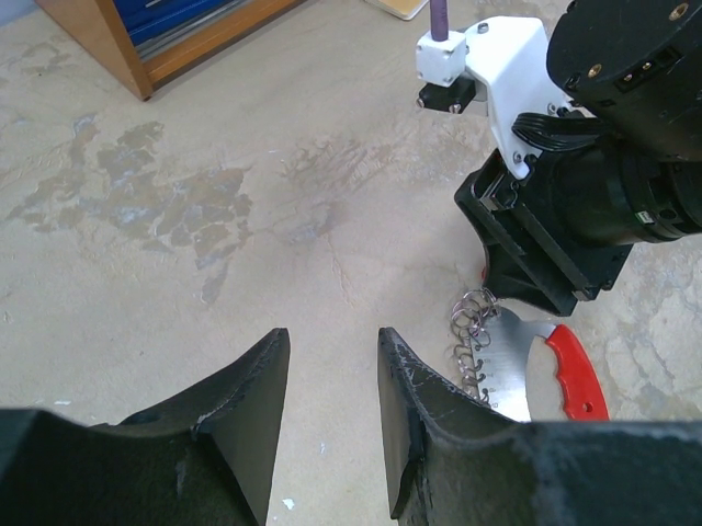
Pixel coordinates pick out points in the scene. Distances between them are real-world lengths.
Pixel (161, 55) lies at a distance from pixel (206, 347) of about 25.6 centimetres.
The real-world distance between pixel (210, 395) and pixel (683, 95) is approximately 14.8 centimetres.
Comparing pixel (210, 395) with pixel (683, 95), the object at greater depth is pixel (683, 95).
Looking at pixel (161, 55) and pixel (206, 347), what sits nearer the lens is pixel (206, 347).
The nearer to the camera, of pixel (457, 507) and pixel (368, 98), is pixel (457, 507).
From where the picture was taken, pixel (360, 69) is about 40.3 centimetres away.
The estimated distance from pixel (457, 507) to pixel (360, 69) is 41.2 centimetres.
